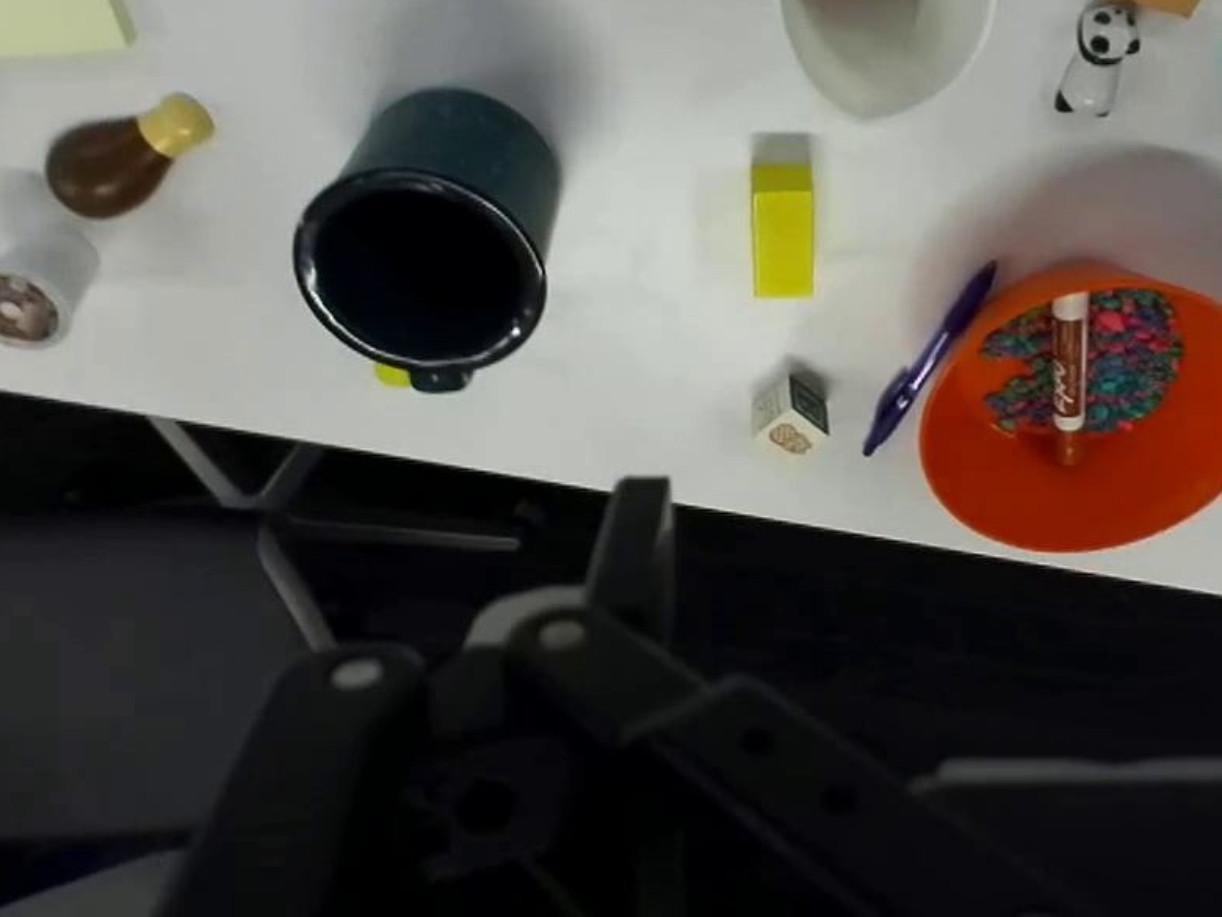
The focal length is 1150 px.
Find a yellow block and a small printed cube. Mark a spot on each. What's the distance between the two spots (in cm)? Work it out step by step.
Yellow block: pixel (780, 234), depth: about 54.6 cm
Small printed cube: pixel (793, 411), depth: about 60.8 cm
Offset in the image plane: about 8.7 cm
Depth offset = 60.8 - 54.6 = 6.2 cm
Straight-line distance = sqrt(offset in the image plane^2 + depth offset^2) = sqrt(8.7^2 + 6.2^2) = 10.7 cm
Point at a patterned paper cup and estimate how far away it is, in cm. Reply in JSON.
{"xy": [892, 63], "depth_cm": 45.1}
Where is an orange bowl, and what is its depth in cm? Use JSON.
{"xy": [1113, 502], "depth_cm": 63.4}
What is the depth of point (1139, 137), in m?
0.55
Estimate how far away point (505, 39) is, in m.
0.51
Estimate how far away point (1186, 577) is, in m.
0.74
